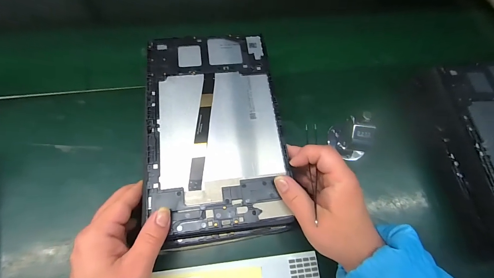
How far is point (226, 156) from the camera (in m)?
0.294
